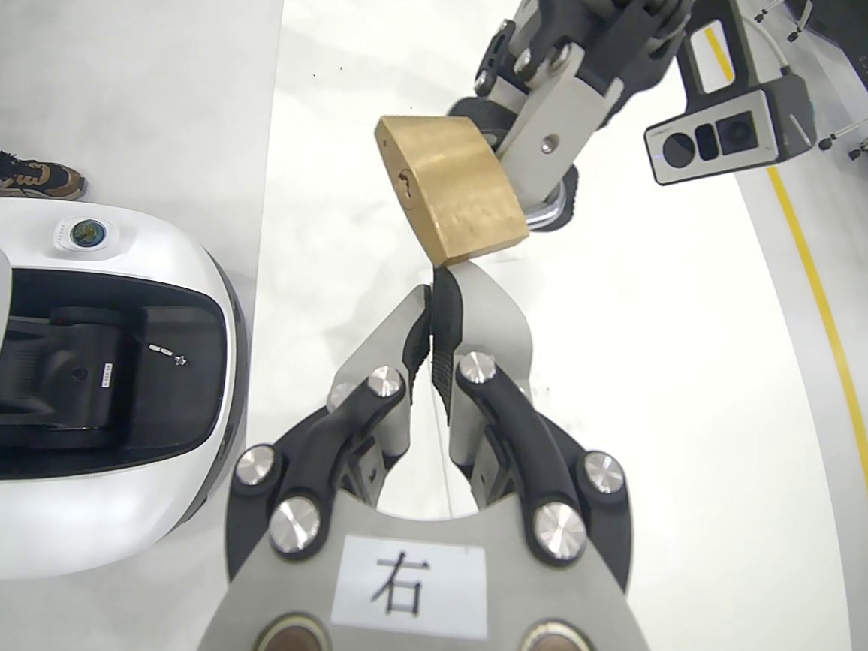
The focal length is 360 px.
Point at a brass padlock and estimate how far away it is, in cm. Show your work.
Pixel: (453, 191)
Opposite edges: (419, 116), (483, 255)
Apparent span = √((483 - 419)² + (255 - 116)²) = 153 px
True span ≈ 4.7 cm
Depth = focal length · true span / apparent span = 360 · 4.7 / 153 = 11.1 cm
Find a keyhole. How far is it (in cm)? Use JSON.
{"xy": [405, 182], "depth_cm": 11.1}
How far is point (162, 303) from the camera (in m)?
0.69
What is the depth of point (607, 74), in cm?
10.2
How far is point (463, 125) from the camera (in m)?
0.11
